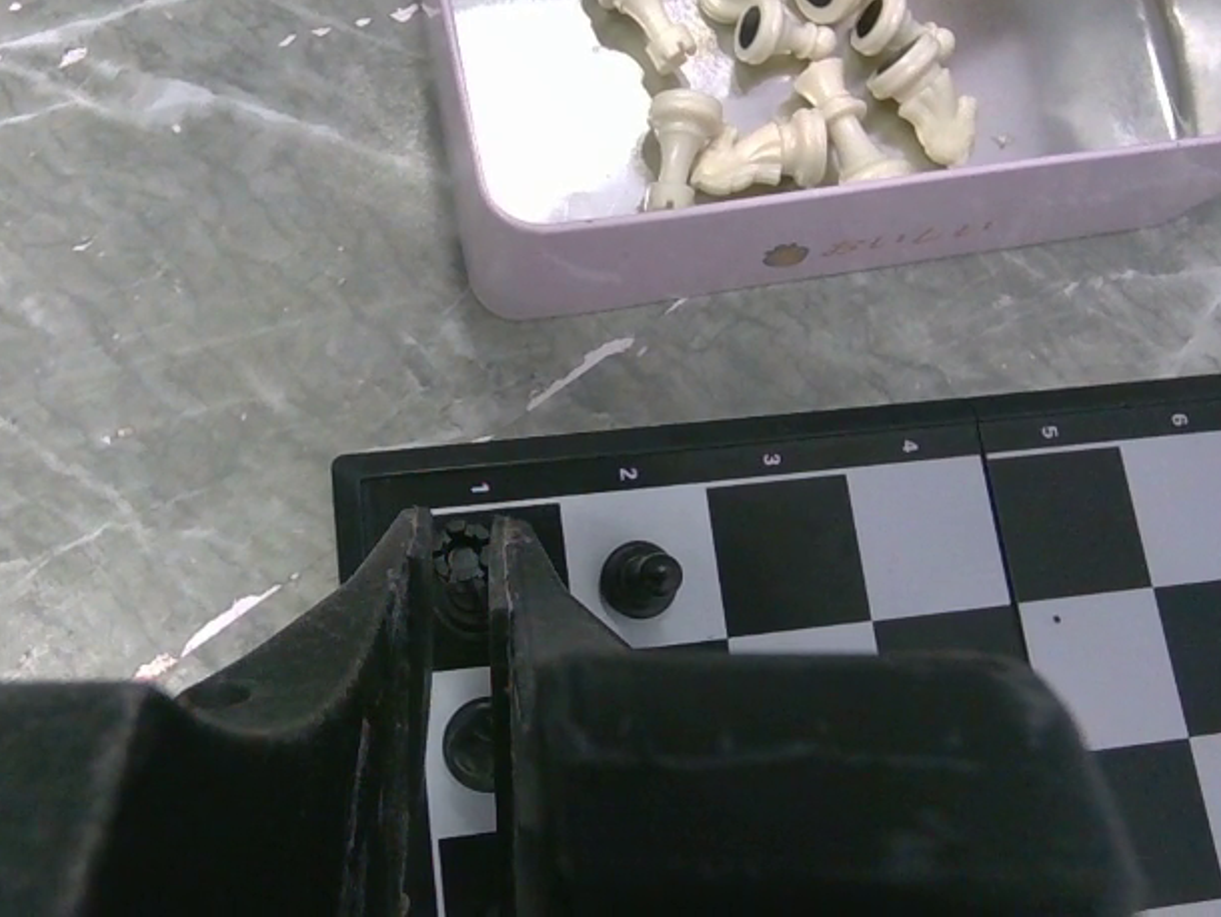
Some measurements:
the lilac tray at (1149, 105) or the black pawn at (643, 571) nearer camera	The black pawn
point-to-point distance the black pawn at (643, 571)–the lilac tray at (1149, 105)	19 cm
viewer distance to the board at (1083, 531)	19 cm
